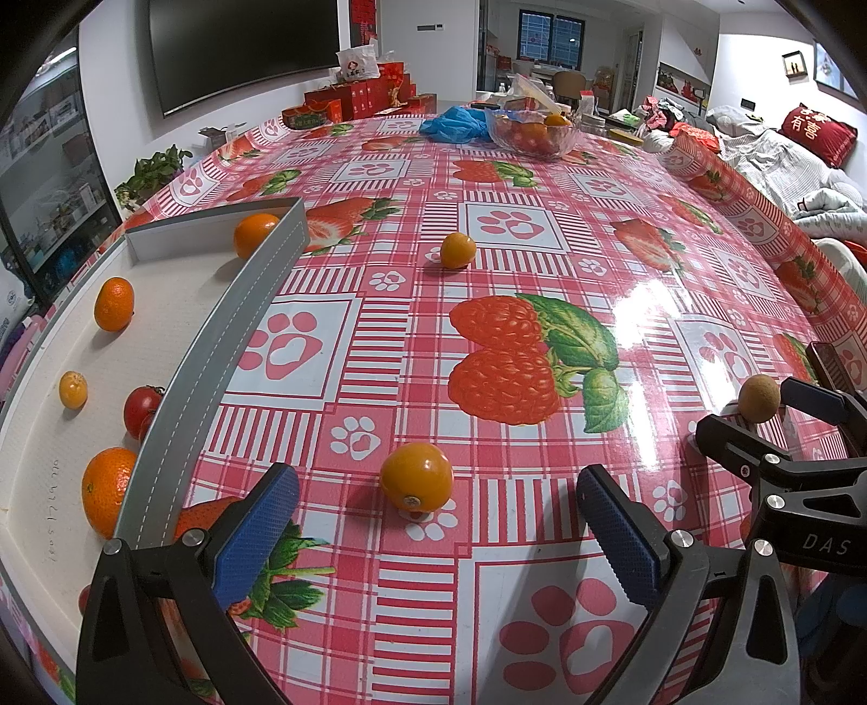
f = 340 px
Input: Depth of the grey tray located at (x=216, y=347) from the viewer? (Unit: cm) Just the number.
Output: 12.5
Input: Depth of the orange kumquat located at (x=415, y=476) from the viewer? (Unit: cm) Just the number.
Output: 9.5
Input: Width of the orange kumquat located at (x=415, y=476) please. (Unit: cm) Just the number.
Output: 2.2
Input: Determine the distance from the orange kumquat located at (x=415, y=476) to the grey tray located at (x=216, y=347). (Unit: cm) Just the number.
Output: 10.4
